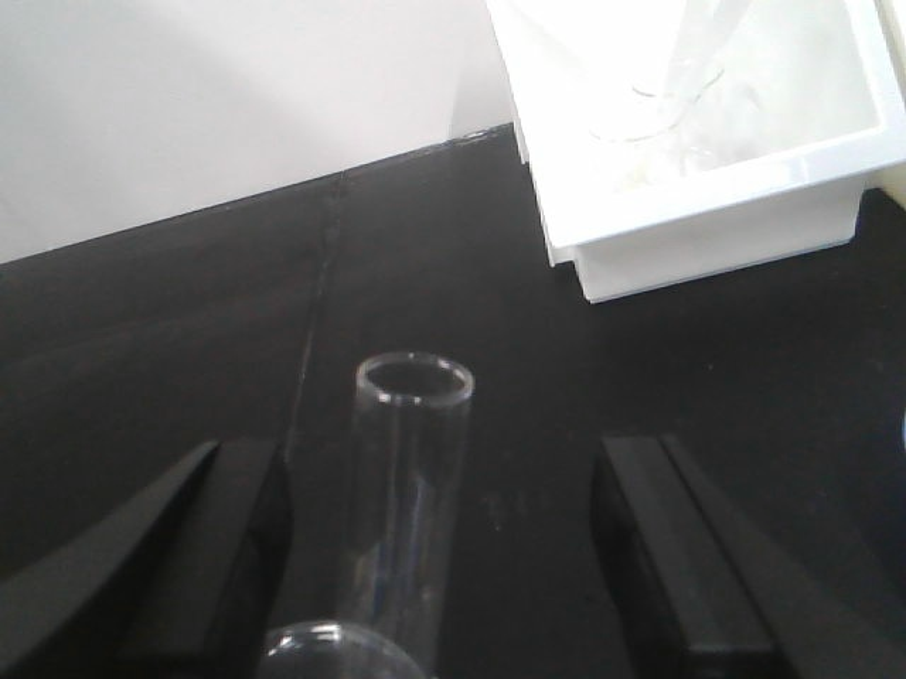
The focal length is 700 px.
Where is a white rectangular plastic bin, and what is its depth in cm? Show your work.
Position in the image: (709, 211)
Edges: (528, 155), (893, 68)
Size in pixels = sqrt((893 - 528)^2 + (155 - 68)^2) = 375 px
True size ≈ 15.6 cm
Depth = focal length * true size / size in pixels = 700 * 15.6 / 375 = 29.1 cm
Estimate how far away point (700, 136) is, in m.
0.392
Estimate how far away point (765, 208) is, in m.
0.324
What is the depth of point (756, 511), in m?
0.246
